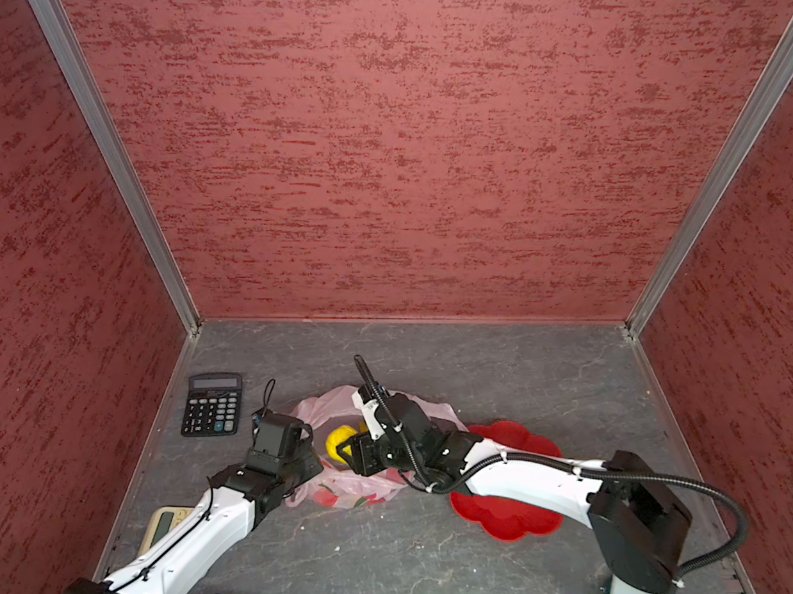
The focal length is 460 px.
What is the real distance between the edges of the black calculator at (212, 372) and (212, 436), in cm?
15.9
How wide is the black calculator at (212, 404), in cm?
12.9
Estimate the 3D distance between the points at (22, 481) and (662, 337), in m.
1.348
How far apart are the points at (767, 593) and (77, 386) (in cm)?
129.5
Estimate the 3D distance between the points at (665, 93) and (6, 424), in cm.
120.9
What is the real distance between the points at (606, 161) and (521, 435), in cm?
58.1
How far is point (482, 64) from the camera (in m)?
0.791
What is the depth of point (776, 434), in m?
0.821
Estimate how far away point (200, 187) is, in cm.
97.6
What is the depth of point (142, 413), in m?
1.043
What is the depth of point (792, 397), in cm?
79.0
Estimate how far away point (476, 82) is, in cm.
81.4
